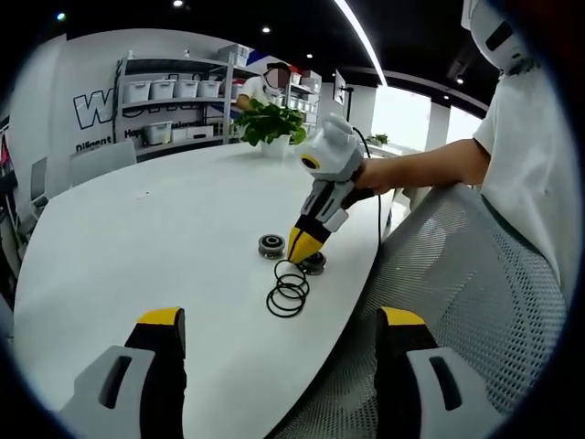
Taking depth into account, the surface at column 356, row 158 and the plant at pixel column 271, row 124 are 0.733 meters apart.
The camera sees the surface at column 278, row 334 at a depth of 0.183 meters.
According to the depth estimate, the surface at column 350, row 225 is 0.409 meters from the camera.
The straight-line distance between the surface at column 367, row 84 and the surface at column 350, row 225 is 6.158 meters.
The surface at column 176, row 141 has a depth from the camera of 2.048 meters.
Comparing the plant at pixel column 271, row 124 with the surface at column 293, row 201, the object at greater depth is the plant at pixel column 271, row 124.
